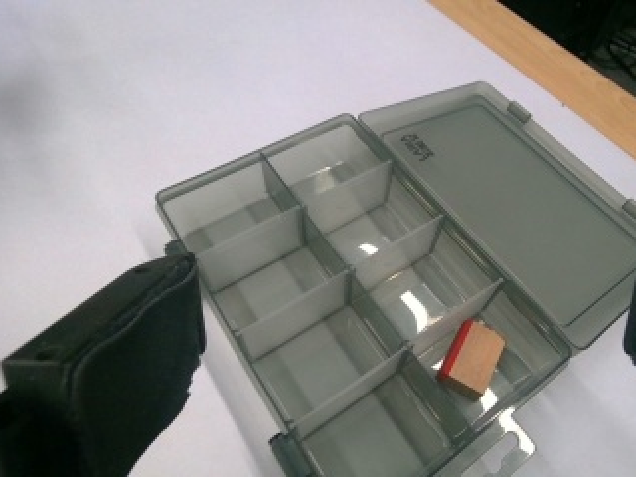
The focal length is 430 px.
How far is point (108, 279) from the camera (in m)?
0.25
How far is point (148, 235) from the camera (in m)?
0.27
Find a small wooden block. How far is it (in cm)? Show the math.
Location: (470, 360)
Opposite edges: (457, 389), (487, 329)
Span in the image = sqrt((487 - 457)^2 + (389 - 329)^2) = 67 px
Real span ≈ 3.6 cm
Depth = focal length * real span / span in the image = 430 * 3.6 / 67 = 23.1 cm
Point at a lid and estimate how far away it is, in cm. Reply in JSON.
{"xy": [563, 233], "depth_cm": 29.0}
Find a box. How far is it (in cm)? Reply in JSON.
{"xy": [364, 207], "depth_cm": 28.4}
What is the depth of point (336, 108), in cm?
34.7
